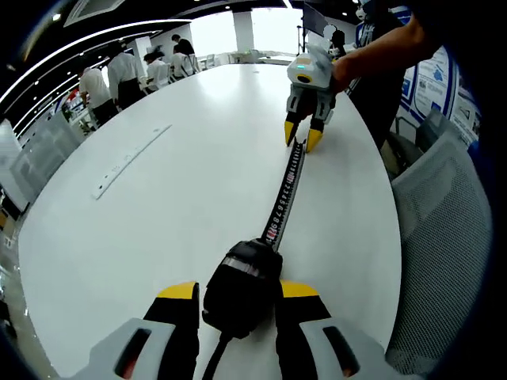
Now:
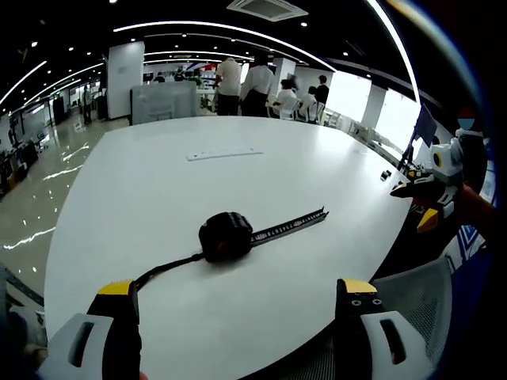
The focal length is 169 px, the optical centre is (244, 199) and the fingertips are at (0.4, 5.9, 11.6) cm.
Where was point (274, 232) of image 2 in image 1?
[279, 211]
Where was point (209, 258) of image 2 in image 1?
[243, 333]
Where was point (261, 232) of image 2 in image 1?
[267, 228]
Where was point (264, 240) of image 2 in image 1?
[279, 231]
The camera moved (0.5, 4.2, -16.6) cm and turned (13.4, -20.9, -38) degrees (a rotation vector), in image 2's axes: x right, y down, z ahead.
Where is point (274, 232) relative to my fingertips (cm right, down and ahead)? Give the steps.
In image 1: (279, 211)
Lens distortion: small
With the camera's turn undone = (279, 211) rotated by (-13.4, 20.9, 38) degrees = (318, 301)
Parallax in y = 301 - 232 = 69 px
Pixels from centre = 301 - 199 = 102 px
Depth = (focal length * move down - pixels from centre * move ahead) / parallax = (169 * 4.2 - 102 * (-16.6)) / 69 = (709.8 - (-1693.2)) / 69 = 2403 / 69 = 34.8 cm
Right of the camera = (x - centre x) * depth / focal length = (274 - 244) * 34.8 / 169 = 6.2 cm
Down from the camera = (y - centre y) * depth / focal length = (232 - 199) * 34.8 / 169 = 6.8 cm
Offset = (right, down, depth) - fingertips = (6.2, 6.8, 34.8) - (0.4, 5.9, 11.6) = (5.8, 0.9, 23.2) cm
Would closing now pinch that exact spot? no
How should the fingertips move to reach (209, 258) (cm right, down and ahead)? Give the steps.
In image 1: (243, 333)
Lens distortion: too large to triangulate
Depth: about 27.0 cm
Right of the camera: about -5.9 cm
Down from the camera: about 9.9 cm
Offset = (right, down, depth) - fingertips = (-5.9, 9.9, 27.0) - (0.4, 5.9, 11.6) = (-6.3, 4.0, 15.4) cm
Would closing now pinch that exact spot? no
